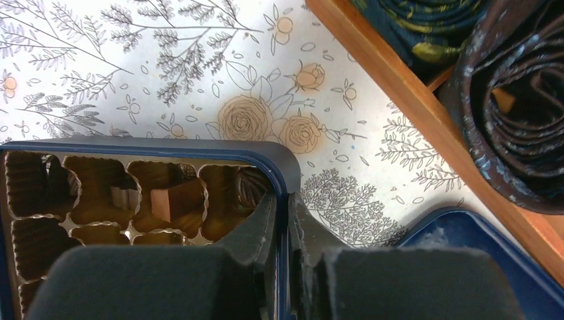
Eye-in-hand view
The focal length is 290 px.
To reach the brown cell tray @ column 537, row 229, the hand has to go right.
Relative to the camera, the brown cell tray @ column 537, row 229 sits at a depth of 0.144 meters.
